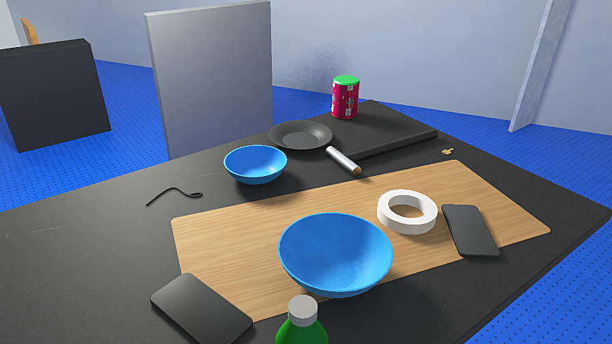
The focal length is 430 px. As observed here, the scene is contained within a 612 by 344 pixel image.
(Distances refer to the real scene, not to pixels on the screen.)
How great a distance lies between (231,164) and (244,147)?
0.057m

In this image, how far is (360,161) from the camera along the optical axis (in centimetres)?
103.0

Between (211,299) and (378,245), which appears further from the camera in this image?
(378,245)

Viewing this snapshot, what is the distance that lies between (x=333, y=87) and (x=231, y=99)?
4.762ft

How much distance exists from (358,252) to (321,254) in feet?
0.214

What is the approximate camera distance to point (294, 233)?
2.407 ft

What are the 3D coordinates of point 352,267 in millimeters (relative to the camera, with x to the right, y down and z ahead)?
(78, 161, 723)

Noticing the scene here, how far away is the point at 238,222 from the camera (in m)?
0.824

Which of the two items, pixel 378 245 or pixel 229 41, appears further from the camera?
pixel 229 41

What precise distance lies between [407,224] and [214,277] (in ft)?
1.176

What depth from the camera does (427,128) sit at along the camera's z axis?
3.900 ft

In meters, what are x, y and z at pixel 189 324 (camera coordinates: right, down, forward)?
(-0.167, 0.219, 0.614)

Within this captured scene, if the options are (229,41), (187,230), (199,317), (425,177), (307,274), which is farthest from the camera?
(229,41)

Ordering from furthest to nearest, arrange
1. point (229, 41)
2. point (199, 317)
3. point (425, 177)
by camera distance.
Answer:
1. point (229, 41)
2. point (425, 177)
3. point (199, 317)

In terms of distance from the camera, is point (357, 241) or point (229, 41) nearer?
point (357, 241)

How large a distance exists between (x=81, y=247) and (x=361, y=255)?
0.493 metres

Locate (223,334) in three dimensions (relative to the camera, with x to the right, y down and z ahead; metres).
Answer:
(-0.116, 0.228, 0.600)

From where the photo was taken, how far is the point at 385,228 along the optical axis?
0.818 meters

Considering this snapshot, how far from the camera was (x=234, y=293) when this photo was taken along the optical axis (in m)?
0.674

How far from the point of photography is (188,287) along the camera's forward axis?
67.2cm

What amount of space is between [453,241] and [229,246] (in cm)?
40.9

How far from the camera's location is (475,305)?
2.184 feet

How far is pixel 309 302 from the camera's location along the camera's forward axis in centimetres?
43.6
